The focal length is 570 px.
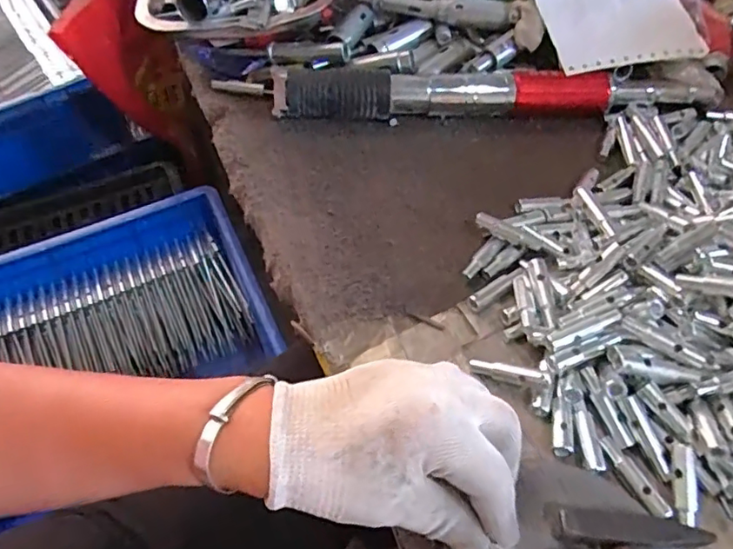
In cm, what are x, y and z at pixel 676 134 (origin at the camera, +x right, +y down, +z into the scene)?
(27.1, -12.3, 49.6)

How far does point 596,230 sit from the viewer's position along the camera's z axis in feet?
1.395

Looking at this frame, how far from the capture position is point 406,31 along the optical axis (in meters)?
0.568

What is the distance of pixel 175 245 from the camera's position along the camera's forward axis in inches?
27.30

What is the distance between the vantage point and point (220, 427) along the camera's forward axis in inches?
10.49

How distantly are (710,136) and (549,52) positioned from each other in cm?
15.8

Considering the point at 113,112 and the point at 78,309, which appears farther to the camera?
the point at 113,112

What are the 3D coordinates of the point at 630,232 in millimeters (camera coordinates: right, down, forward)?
(196, -31, 420)

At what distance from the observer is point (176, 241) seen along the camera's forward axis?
69.3 centimetres

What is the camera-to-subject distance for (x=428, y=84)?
0.515m

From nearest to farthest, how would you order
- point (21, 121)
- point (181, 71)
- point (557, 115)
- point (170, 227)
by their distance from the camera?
point (557, 115) < point (181, 71) < point (170, 227) < point (21, 121)

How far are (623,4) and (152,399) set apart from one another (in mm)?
531

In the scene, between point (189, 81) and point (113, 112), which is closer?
point (189, 81)

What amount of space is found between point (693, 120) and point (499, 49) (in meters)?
0.188

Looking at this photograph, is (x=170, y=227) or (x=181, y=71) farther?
(x=170, y=227)

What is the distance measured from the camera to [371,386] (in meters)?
0.274

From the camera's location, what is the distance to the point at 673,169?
1.548 feet

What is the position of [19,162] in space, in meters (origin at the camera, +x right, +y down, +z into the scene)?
(-0.515, -0.167, 0.841)

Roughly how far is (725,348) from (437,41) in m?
0.380

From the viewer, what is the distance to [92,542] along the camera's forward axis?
39.9 cm

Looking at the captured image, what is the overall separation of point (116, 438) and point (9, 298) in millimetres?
495

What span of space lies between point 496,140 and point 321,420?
0.344 m

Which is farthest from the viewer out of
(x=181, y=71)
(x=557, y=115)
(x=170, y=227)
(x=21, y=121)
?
(x=21, y=121)
